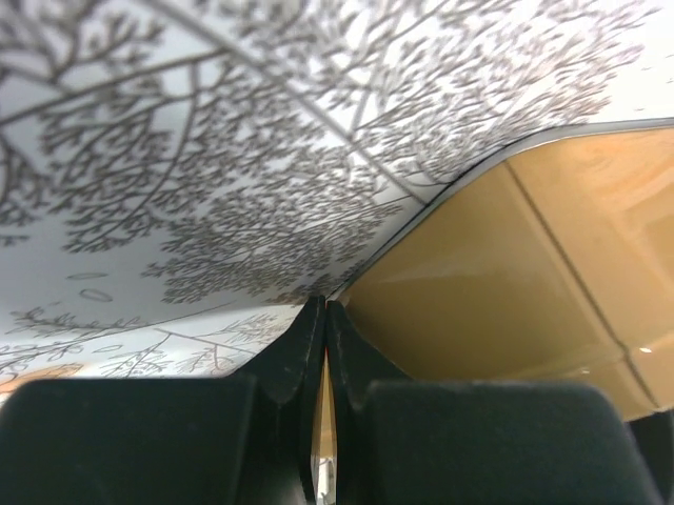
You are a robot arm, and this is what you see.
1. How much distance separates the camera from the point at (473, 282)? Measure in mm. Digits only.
104
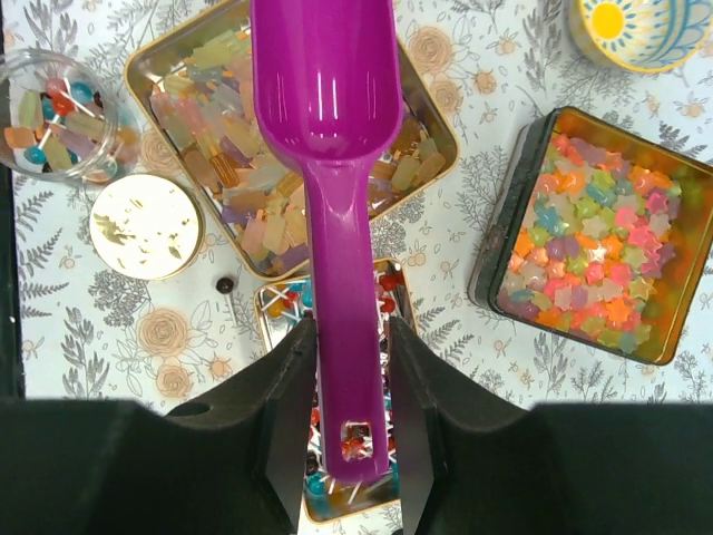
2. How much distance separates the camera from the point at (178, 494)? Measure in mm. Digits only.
43
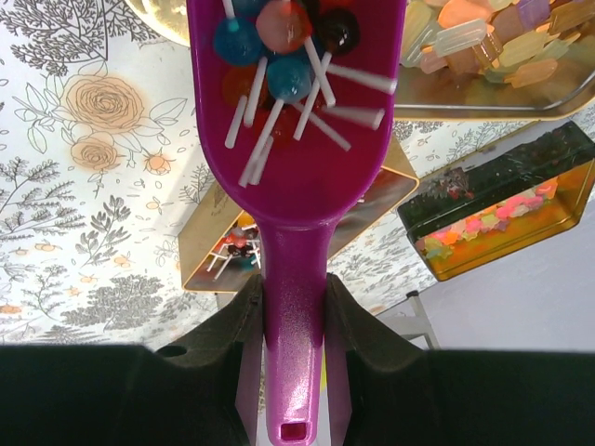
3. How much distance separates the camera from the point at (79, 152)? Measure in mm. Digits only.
229
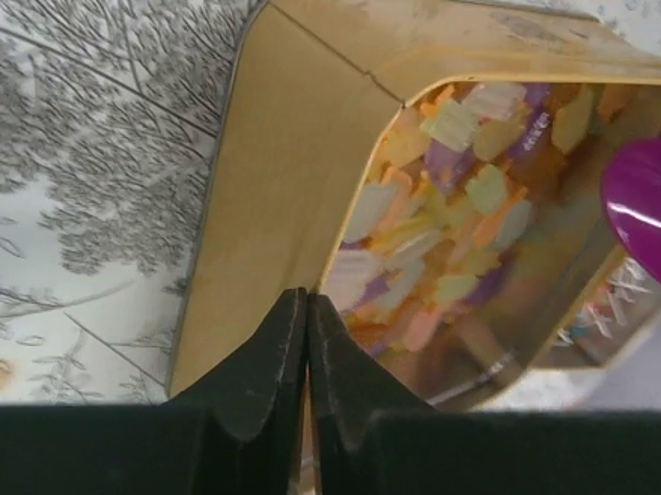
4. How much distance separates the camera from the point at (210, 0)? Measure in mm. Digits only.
144
